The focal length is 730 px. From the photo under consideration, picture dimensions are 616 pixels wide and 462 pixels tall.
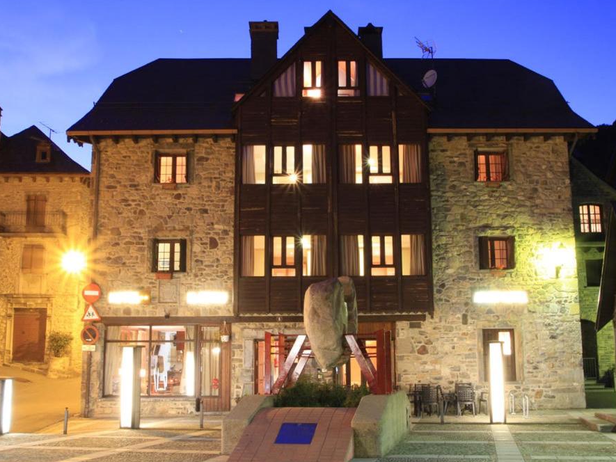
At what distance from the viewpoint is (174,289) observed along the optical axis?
2260 centimetres

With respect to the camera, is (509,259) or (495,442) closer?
(495,442)

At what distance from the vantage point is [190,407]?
72.3 feet

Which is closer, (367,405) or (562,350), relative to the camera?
(367,405)

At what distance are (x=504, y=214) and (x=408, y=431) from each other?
9.17m

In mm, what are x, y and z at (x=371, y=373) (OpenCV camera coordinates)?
(1206, 2721, 13839)

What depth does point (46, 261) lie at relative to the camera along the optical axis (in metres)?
34.2

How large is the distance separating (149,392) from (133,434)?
571 centimetres

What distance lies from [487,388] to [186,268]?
9.94 metres

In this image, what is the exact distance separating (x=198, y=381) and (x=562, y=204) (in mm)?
12660

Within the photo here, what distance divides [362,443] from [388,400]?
1.29m

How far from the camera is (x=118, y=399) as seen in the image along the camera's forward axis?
72.5 feet

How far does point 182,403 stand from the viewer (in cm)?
2208

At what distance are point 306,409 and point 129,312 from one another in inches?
438

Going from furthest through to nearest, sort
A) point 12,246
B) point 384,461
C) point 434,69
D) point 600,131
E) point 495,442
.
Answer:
point 600,131
point 12,246
point 434,69
point 495,442
point 384,461

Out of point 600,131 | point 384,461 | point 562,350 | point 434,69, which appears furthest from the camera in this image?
point 600,131

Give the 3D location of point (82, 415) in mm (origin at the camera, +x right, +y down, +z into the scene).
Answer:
(-6781, 5558, 22027)

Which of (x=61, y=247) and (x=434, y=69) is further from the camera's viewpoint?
(x=61, y=247)

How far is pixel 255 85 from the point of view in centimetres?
2299

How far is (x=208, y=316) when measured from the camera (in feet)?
73.4

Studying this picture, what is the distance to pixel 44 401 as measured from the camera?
25663 mm

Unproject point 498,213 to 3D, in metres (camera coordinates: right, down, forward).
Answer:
(6.00, -0.54, 22.82)

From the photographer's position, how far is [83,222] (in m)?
34.2
